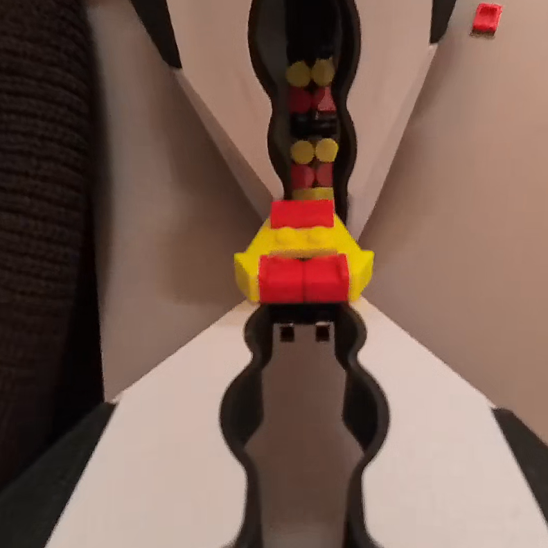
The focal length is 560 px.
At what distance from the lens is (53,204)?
0.20m

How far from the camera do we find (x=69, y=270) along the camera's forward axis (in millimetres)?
203

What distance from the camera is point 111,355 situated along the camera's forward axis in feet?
0.74

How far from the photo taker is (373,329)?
4.48 inches

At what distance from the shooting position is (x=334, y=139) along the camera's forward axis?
0.20m

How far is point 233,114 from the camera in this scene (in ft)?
0.52

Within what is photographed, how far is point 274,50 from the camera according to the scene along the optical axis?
0.719ft

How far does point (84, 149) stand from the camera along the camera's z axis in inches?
8.21
